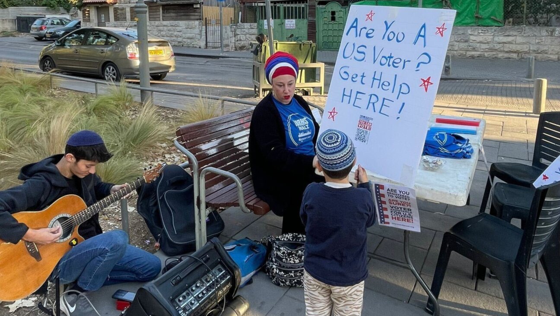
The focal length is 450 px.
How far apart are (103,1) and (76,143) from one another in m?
32.1

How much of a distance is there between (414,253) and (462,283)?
18.3 inches

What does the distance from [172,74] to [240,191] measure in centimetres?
1171

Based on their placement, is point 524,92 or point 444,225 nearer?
point 444,225

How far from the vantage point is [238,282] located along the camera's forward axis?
9.17 feet

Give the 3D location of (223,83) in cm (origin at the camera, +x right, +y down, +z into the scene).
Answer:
(-155, -203, 1225)

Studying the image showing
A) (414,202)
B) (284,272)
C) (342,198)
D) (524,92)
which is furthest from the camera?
(524,92)

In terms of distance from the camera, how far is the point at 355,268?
2.19m

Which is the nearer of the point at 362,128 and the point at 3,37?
the point at 362,128

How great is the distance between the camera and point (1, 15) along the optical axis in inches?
1483

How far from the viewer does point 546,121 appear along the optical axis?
13.3ft

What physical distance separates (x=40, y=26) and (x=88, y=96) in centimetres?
2565

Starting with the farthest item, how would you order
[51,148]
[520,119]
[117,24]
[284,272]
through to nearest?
[117,24] > [520,119] > [51,148] > [284,272]

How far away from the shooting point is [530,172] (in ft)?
12.6

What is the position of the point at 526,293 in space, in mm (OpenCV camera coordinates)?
(1303, 720, 2385)

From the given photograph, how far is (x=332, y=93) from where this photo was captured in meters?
3.07

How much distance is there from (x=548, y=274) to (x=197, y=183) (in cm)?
235

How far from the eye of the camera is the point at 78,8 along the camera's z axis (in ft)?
111

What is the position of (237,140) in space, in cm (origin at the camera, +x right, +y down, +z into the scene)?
(-40, -17, 423)

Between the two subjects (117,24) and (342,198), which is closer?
(342,198)

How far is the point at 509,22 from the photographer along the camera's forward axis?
16.8m

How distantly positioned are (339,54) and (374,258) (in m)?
1.47

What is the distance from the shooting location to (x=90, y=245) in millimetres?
2766
